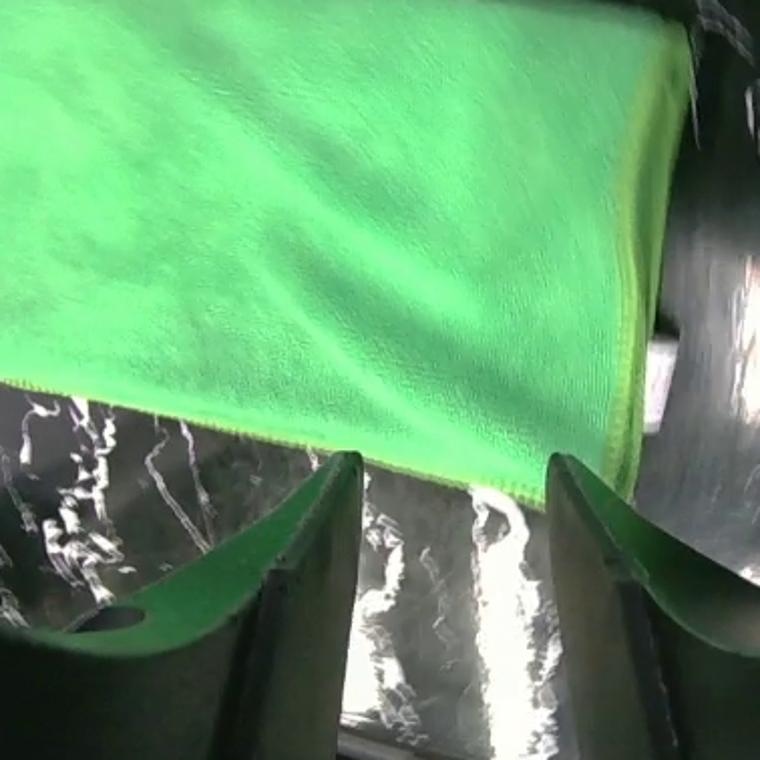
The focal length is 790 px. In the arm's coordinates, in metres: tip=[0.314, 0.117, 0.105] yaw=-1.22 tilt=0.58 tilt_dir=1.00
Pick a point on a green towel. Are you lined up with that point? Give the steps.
Green towel: at (336, 214)
Where the gripper would land: (556, 338)
Gap right in the image ~ -0.064 m
Gap up in the image ~ 0.029 m
Image right, in the arm's axes = (cos(yaw), sin(yaw)) = (cos(-1.22), sin(-1.22)) = (0.344, -0.939)
Image up, in the arm's axes = (-sin(yaw), cos(yaw)) = (0.939, 0.344)
Move = gap right * image right + gap up * image up = -0.064 * (0.344, -0.939) + 0.029 * (0.939, 0.344) = (0.005, 0.070) m
Target = tip + move = (0.314, 0.117) + (0.005, 0.070) = (0.319, 0.187) m
Length of the move = sqrt(0.005**2 + 0.070**2) = 0.070 m
Lined up (within 0.02 m)? 0.070 >= 0.02, so no
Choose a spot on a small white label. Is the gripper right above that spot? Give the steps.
Small white label: at (662, 350)
Where the gripper would land: (556, 338)
Gap right in the image ~ 0.026 m
Gap up in the image ~ -0.007 m
Image right, in the arm's axes = (cos(yaw), sin(yaw)) = (cos(-1.22), sin(-1.22)) = (0.344, -0.939)
Image up, in the arm's axes = (-sin(yaw), cos(yaw)) = (0.939, 0.344)
Move = gap right * image right + gap up * image up = 0.026 * (0.344, -0.939) + (-0.007) * (0.939, 0.344) = (0.002, -0.027) m
Target = tip + move = (0.314, 0.117) + (0.002, -0.027) = (0.316, 0.090) m
Length of the move = sqrt(0.002**2 + (-0.027)**2) = 0.027 m
Lined up (within 0.02 m)? 0.027 >= 0.02, so no
